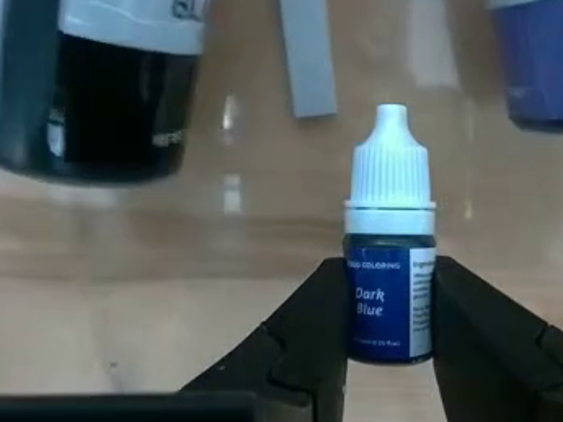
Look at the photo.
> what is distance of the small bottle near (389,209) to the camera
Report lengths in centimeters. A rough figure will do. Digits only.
10
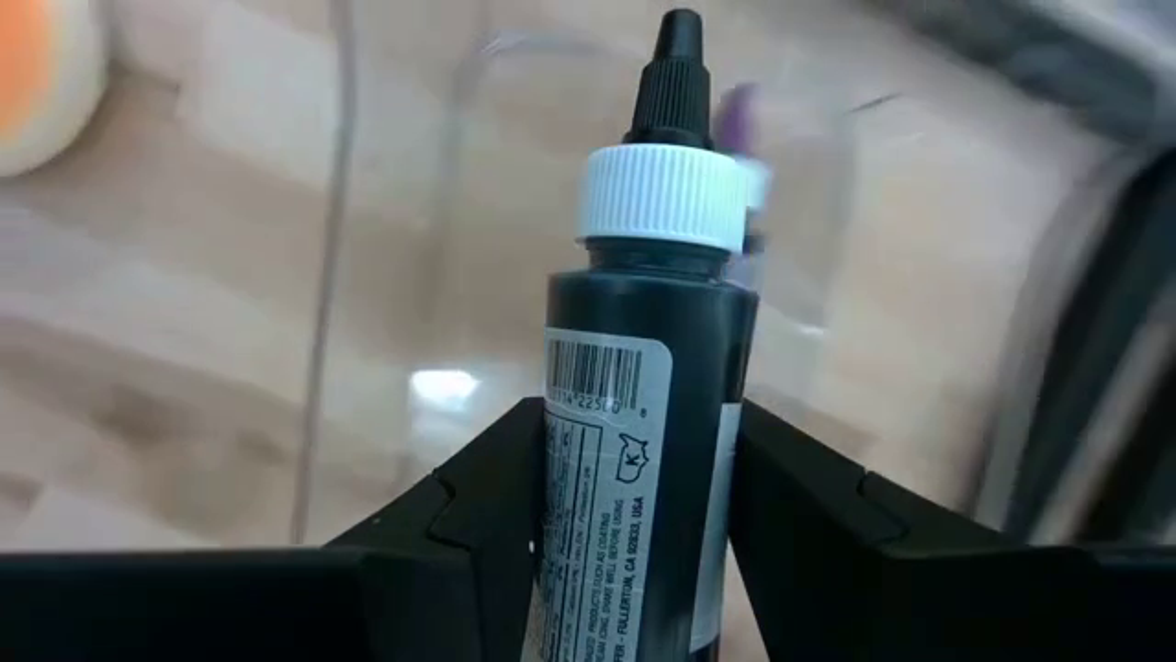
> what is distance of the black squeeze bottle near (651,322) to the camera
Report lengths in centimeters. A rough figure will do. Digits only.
8
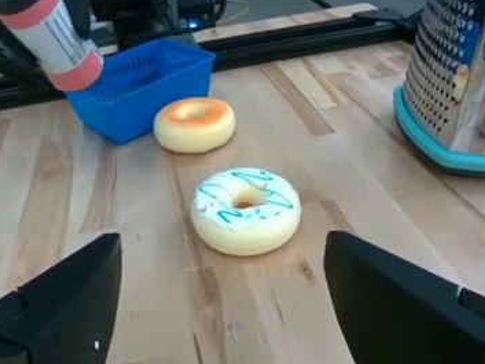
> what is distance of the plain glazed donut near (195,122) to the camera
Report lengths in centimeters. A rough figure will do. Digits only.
44
